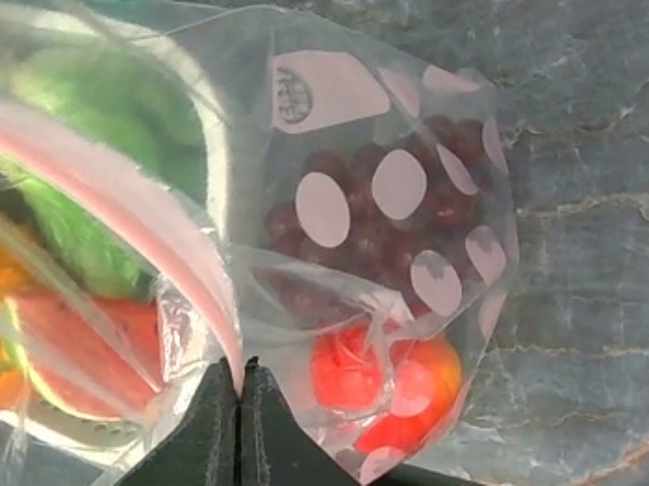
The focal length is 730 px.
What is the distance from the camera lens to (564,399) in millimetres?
372

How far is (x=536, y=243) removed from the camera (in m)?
0.372

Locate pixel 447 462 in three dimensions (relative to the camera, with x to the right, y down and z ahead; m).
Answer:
(0.067, 0.121, 0.401)

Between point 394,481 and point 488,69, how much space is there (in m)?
0.232

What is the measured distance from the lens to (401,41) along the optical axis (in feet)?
1.285

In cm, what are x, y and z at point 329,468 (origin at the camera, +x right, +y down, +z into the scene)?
(0.1, 2.8, 9.1)

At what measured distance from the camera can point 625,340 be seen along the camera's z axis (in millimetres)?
359

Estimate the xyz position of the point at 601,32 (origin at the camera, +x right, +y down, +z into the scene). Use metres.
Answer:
(0.127, -0.097, 0.353)

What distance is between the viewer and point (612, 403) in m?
0.363

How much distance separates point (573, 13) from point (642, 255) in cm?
11.7

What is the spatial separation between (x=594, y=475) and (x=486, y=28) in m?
0.229

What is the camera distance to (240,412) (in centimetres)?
11.7

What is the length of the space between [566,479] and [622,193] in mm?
145

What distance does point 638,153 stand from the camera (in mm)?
350

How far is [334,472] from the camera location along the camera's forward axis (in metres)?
0.089

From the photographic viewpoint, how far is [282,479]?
0.086m
